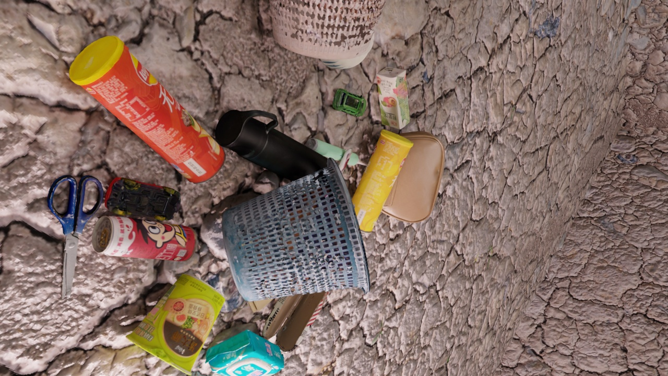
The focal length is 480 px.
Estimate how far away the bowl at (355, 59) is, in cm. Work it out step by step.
Opposite edges: (322, 62), (374, 35)
Physical size ≈ 10.4 cm
Apparent size = sqrt((374 - 322)^2 + (62 - 35)^2) = 59 px
Depth = focal length * physical size / apparent size = 480 * 10.4 / 59 = 84.6 cm
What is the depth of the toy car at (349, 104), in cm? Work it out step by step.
Opposite edges: (333, 97), (366, 108)
Physical size ≈ 6.7 cm
Apparent size = sqrt((366 - 333)^2 + (108 - 97)^2) = 35 px
Depth = focal length * physical size / apparent size = 480 * 6.7 / 35 = 91.9 cm
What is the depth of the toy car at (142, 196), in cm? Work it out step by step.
Opposite edges: (106, 192), (179, 208)
Physical size ≈ 10.4 cm
Apparent size = sqrt((179 - 106)^2 + (208 - 192)^2) = 75 px
Depth = focal length * physical size / apparent size = 480 * 10.4 / 75 = 66.6 cm
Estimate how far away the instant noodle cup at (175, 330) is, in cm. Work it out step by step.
Opposite edges: (201, 280), (157, 357)
Physical size ≈ 13.5 cm
Apparent size = sqrt((201 - 157)^2 + (357 - 280)^2) = 89 px
Depth = focal length * physical size / apparent size = 480 * 13.5 / 89 = 72.8 cm
